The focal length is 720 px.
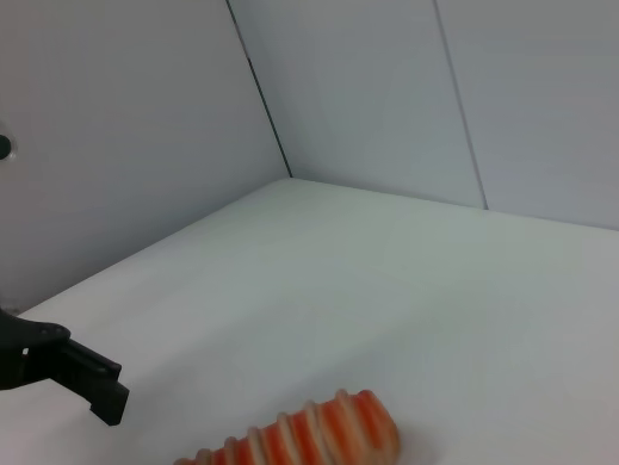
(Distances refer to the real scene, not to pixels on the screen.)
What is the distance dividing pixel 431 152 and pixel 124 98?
42.7 centimetres

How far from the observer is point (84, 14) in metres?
0.89

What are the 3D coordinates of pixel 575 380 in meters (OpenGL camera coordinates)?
(0.152, -0.085, -0.409)

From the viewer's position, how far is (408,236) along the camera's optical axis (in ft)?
2.25

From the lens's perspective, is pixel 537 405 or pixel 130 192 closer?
pixel 537 405

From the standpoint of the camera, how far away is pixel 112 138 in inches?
36.81

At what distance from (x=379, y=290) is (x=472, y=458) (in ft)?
0.77

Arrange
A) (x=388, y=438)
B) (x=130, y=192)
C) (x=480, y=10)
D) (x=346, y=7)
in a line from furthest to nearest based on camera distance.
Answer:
(x=130, y=192) → (x=346, y=7) → (x=480, y=10) → (x=388, y=438)

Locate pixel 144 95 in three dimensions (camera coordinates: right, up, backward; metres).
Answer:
(-0.210, 0.175, -0.943)

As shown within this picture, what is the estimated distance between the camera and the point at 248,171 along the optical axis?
40.64 inches

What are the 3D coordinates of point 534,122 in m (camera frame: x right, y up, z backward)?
(0.178, 0.087, -0.566)

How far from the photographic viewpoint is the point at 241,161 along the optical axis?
1.02 m

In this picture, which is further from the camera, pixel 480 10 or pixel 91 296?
pixel 91 296

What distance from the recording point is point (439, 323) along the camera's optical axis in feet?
1.71

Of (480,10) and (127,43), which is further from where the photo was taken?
(127,43)

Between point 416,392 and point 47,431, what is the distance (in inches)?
12.32

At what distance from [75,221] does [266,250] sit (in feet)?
0.95

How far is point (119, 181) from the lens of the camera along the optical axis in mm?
950

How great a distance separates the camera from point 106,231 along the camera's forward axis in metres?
0.95

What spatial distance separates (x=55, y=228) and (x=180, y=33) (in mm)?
294

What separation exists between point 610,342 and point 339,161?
51.5 centimetres

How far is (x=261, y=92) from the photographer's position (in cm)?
101.2

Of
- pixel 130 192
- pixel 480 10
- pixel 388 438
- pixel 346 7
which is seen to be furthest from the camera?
pixel 130 192
